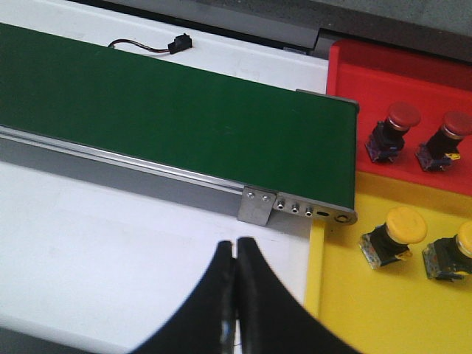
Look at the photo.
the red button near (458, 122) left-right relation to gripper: right
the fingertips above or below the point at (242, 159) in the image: below
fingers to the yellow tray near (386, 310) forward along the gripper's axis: 19.5 cm
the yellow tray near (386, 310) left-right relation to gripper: right
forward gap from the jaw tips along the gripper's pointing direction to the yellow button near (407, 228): 19.8 cm
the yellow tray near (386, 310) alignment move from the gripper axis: 14.7 cm to the right, 18.8 cm down
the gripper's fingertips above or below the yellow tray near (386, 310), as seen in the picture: above
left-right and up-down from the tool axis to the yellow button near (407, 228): 15.5 cm to the right, 9.8 cm down
